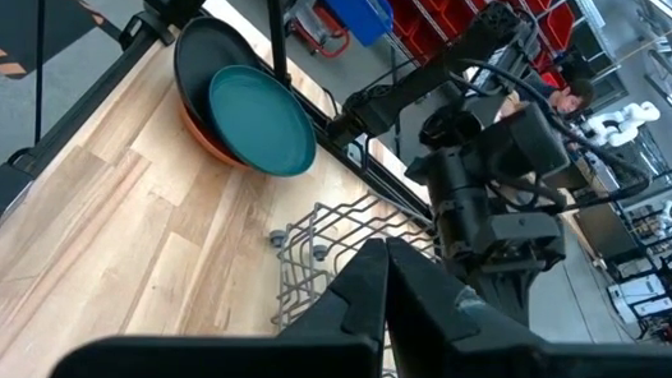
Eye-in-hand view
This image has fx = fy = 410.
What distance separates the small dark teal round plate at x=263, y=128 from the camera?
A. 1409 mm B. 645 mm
B
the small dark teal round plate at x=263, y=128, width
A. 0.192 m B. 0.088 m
A
